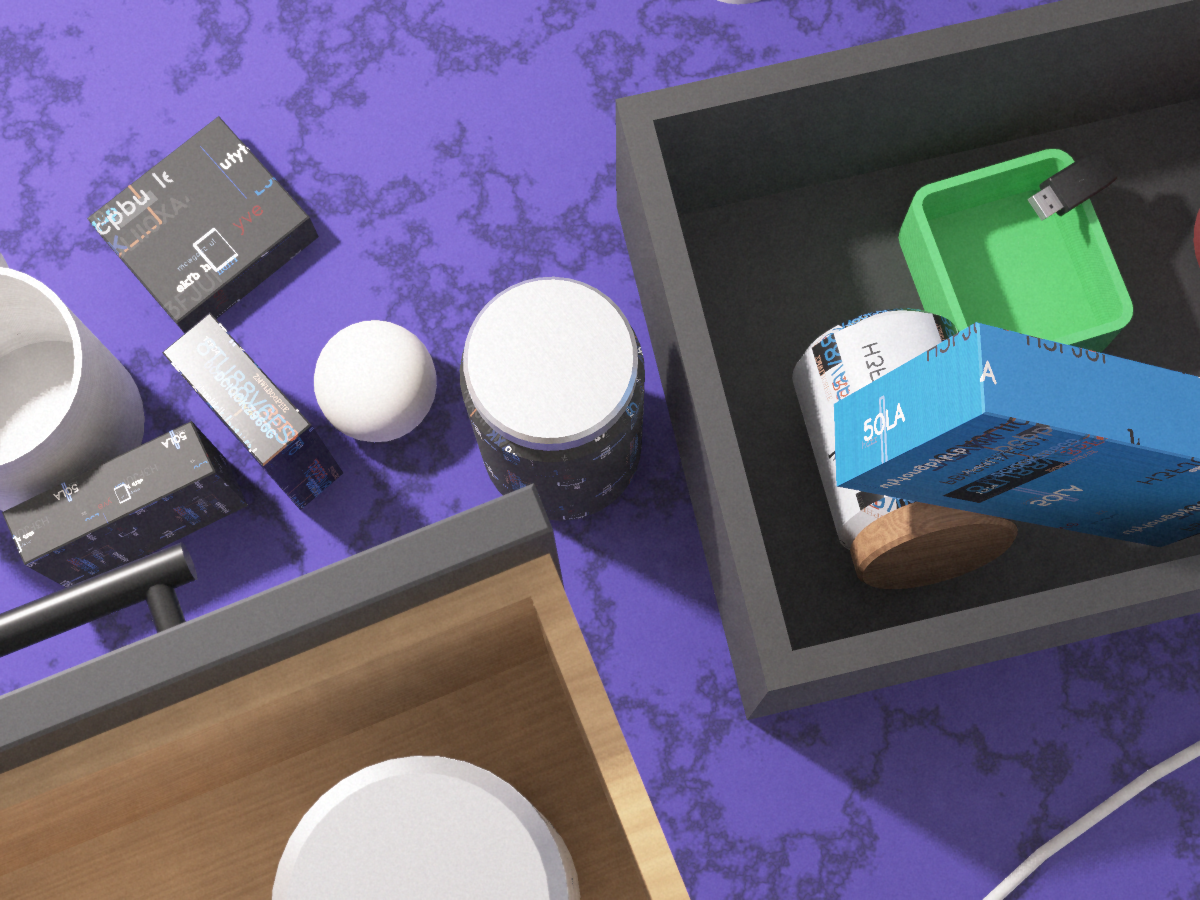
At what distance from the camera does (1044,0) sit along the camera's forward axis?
88.6 cm

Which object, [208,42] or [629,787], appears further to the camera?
[208,42]

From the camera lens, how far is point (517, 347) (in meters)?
0.697

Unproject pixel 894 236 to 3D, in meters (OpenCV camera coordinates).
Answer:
(0.144, -0.105, 0.853)

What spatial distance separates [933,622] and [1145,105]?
0.325 metres

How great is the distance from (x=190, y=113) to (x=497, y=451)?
28.4 cm

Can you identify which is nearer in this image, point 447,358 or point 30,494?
point 30,494

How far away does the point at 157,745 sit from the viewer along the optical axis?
0.409 meters

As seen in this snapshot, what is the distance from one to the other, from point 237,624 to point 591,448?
0.326 m

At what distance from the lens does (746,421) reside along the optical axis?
83.1 cm

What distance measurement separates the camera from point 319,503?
2.712 feet

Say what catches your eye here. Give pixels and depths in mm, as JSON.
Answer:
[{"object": "ball", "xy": [375, 381], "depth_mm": 783}]

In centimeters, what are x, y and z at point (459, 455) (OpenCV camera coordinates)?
(-6.7, 0.3, 83.1)

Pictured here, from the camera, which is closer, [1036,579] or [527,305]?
[527,305]

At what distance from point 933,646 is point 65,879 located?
1.126 feet

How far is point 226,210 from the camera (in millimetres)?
834

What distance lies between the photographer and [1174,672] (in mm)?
802

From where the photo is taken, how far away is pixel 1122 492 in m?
0.699
